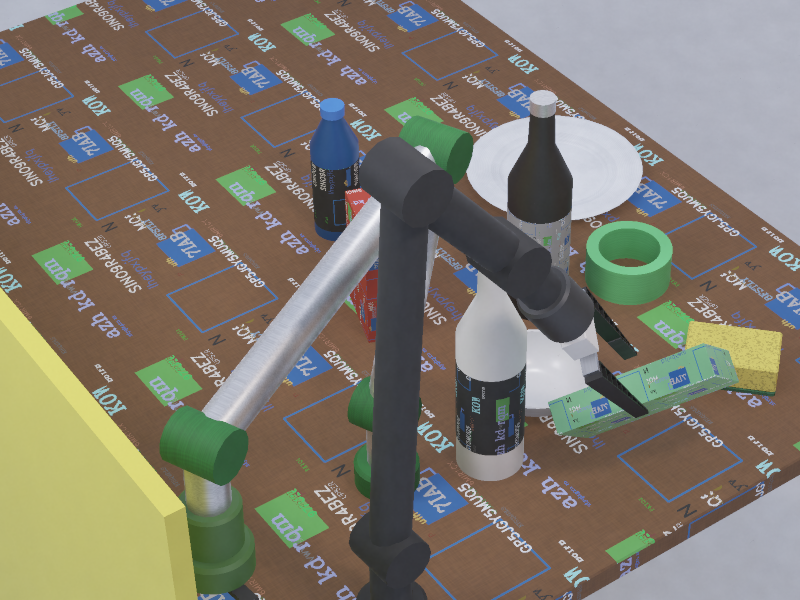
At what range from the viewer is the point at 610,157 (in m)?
2.594

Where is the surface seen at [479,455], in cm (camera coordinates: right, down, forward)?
(8.7, 17.0, 213.3)

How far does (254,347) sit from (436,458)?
43.1 cm

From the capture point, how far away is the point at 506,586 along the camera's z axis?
6.692 ft

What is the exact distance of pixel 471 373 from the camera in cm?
206.1

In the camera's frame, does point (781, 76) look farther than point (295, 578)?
Yes

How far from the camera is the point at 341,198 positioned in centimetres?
244.1

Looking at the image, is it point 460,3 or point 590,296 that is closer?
point 590,296

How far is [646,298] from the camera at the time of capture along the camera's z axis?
7.795 feet

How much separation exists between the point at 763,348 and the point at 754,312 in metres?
0.118

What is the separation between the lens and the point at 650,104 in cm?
413.6

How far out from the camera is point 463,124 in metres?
2.674

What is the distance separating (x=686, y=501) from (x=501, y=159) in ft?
2.129

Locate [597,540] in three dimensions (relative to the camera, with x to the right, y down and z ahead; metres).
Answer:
(0.212, 0.258, 2.086)

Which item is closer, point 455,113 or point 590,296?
point 590,296

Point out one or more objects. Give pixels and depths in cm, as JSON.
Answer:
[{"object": "box", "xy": [648, 389], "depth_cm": 202.8}]

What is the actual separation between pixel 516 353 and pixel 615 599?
3.787 ft

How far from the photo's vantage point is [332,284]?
1.855 metres
